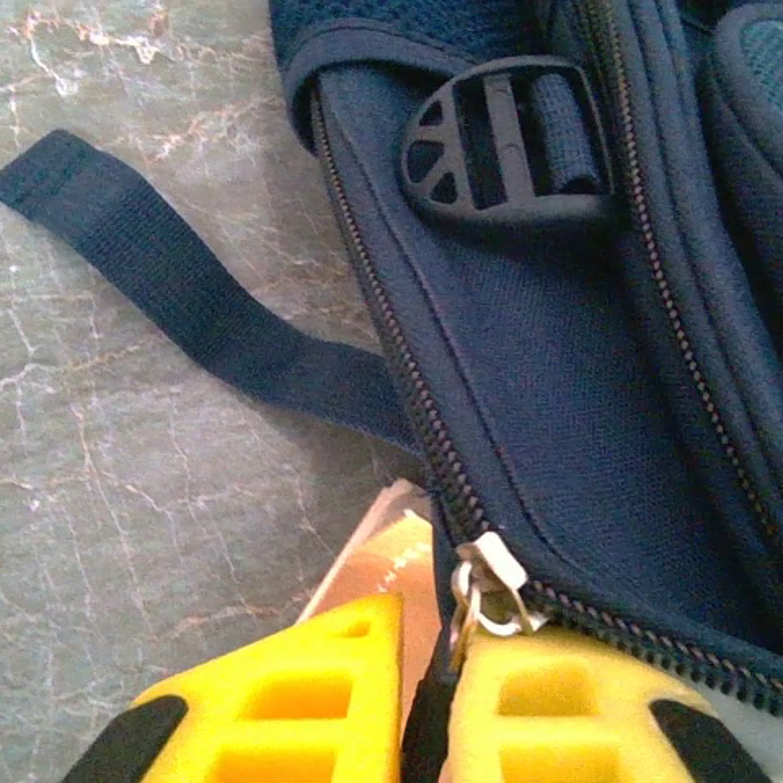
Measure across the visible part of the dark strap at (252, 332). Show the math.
Physical size ≈ 13.1 cm
Edges: (21, 156), (400, 446)
Apparent size = √((400 - 21)² + (446 - 156)²) = 477 px
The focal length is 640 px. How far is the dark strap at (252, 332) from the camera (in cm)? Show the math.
Depth = focal length · physical size / apparent size = 640 · 13.1 / 477 = 17.6 cm
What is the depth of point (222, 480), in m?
0.167
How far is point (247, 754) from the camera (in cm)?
6.0
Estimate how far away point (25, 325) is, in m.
0.165
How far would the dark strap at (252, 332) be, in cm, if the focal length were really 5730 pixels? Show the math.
Depth = focal length · physical size / apparent size = 5730 · 13.1 / 477 = 157.4 cm
